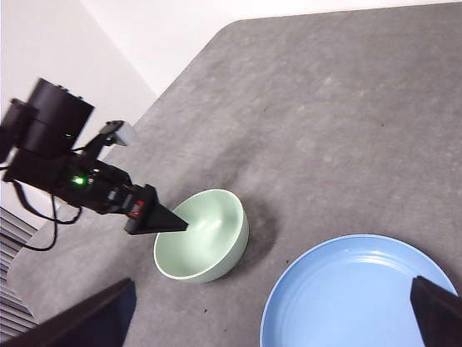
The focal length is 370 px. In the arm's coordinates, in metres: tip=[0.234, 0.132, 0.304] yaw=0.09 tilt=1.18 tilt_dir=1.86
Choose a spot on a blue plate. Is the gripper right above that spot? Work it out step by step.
Blue plate: pixel (341, 338)
Spot straight below the gripper: below the picture
Gap right in the picture ~ -0.052 m
Gap up in the picture ~ 0.099 m
Picture right, in the arm's axes = (cos(yaw), sin(yaw)) = (cos(0.09), sin(0.09)) = (0.996, 0.090)
Picture up, in the arm's axes = (-sin(yaw), cos(yaw)) = (-0.090, 0.996)
Move = gap right * picture right + gap up * picture up = -0.052 * (0.996, 0.090) + 0.099 * (-0.090, 0.996) = (-0.061, 0.094) m
Goal = tip + move = (0.234, 0.132) + (-0.061, 0.094) = (0.173, 0.226) m
Length of the move = sqrt((-0.061)**2 + 0.094**2) = 0.112 m
Lined up (within 0.02 m)? 0.112 >= 0.02, so no
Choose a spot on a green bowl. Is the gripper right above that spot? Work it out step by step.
Green bowl: pixel (201, 253)
Spot straight below the gripper: below the picture
Gap right in the picture ~ -0.236 m
Gap up in the picture ~ 0.248 m
Picture right, in the arm's axes = (cos(yaw), sin(yaw)) = (cos(0.09), sin(0.09)) = (0.996, 0.090)
Picture up, in the arm's axes = (-sin(yaw), cos(yaw)) = (-0.090, 0.996)
Move = gap right * picture right + gap up * picture up = -0.236 * (0.996, 0.090) + 0.248 * (-0.090, 0.996) = (-0.257, 0.226) m
Goal = tip + move = (0.234, 0.132) + (-0.257, 0.226) = (-0.023, 0.358) m
Length of the move = sqrt((-0.257)**2 + 0.226**2) = 0.342 m
Lined up (within 0.02 m)? 0.342 >= 0.02, so no
